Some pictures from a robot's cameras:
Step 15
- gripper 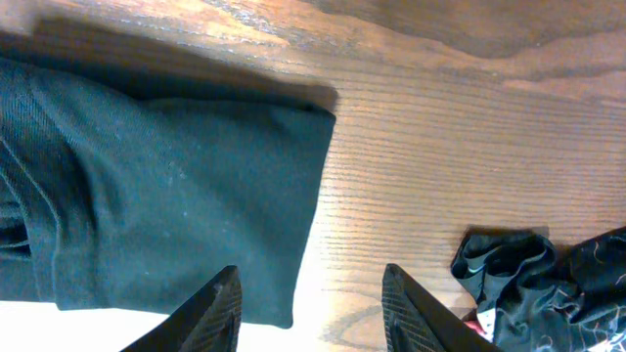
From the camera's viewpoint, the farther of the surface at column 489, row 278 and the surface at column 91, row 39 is the surface at column 489, row 278.
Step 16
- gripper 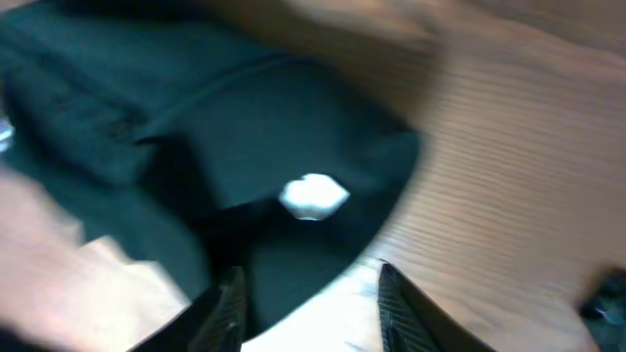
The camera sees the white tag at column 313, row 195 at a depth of 21.9 centimeters.
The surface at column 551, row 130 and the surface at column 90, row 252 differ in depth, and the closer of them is the surface at column 551, row 130.
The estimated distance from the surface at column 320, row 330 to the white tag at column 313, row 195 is 13.0 centimeters.
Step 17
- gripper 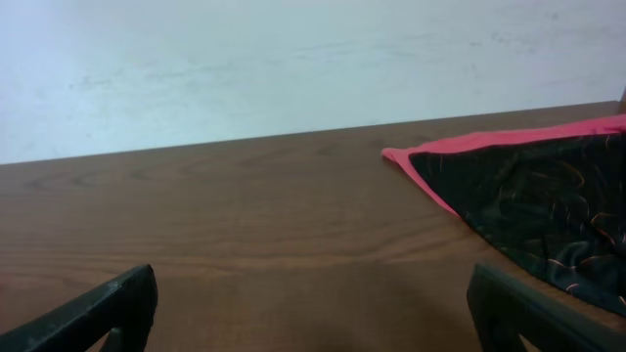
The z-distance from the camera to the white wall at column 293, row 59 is 54.6 centimeters.
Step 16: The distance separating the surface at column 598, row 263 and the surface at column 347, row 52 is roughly 21.9 centimeters.
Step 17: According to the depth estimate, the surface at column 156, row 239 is 39.1 centimeters from the camera.
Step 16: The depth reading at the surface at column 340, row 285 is 25.2 centimeters.
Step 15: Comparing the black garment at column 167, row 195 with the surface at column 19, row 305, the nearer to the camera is the black garment at column 167, row 195.
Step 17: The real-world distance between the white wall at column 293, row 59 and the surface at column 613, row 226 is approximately 47.4 centimeters.
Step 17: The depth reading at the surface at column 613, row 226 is 30.9 centimeters.
